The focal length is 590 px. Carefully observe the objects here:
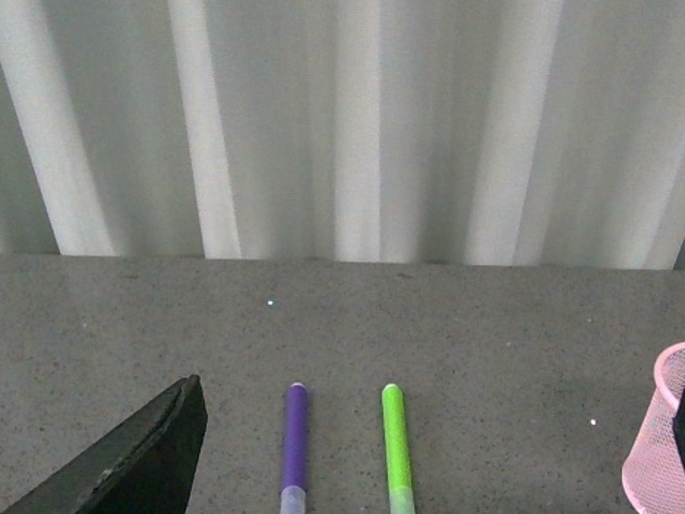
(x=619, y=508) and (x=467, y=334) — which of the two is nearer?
(x=619, y=508)

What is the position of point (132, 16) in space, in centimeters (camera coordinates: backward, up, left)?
(-57.0, 22.6, 19.7)

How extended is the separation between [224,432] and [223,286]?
7.94 inches

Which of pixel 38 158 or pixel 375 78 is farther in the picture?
pixel 38 158

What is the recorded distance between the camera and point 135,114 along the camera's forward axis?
2.040 ft

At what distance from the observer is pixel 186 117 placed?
573 millimetres

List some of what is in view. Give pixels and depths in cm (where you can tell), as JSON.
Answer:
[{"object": "purple pen", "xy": [293, 462], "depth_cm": 39.5}, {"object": "cup", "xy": [662, 472]}]

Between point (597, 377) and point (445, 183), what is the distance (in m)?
0.26

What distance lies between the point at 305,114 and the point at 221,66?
0.11 metres

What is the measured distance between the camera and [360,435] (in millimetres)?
430

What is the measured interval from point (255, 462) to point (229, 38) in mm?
360

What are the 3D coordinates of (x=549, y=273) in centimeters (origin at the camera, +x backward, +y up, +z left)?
(-63.7, -1.8, -23.1)

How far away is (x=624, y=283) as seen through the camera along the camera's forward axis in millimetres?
619

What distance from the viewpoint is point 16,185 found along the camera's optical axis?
2.174ft

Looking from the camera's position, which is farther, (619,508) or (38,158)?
(38,158)

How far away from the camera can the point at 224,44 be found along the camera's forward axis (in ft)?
1.74

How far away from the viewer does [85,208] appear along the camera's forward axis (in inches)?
24.60

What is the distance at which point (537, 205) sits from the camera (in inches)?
23.97
